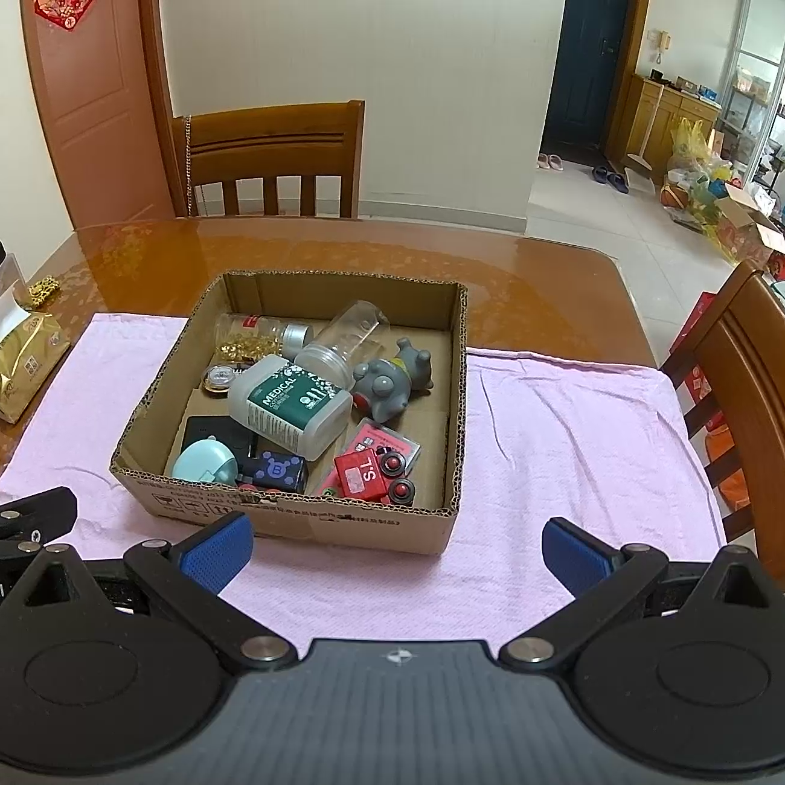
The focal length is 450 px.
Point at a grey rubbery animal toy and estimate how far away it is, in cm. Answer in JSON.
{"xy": [385, 385], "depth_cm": 35.8}
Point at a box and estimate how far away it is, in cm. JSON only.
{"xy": [426, 311], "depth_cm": 45.0}
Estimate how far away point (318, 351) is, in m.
0.367
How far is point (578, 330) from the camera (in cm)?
50.2
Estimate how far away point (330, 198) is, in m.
1.904
